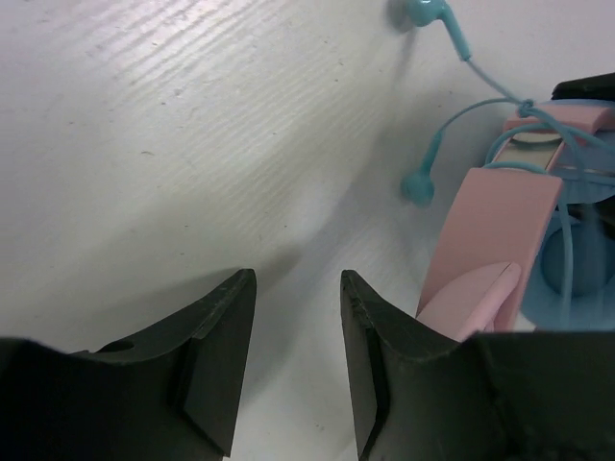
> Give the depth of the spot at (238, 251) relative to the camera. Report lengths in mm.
From where the picture was taken, the spot at (238, 251) is about 141 millimeters away.
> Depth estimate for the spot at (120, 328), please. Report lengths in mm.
In camera coordinates, the spot at (120, 328) has a depth of 126 millimeters.
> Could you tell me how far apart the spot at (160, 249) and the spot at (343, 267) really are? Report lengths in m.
A string stretched from the spot at (160, 249) to the spot at (343, 267) would measure 0.080 meters.
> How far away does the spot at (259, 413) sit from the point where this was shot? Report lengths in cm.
From where the picture was taken, the spot at (259, 413) is about 16.9 centimeters away.
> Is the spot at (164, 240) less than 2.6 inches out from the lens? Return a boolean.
False
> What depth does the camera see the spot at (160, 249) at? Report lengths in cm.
The range from the camera to the spot at (160, 249) is 12.6 centimeters.
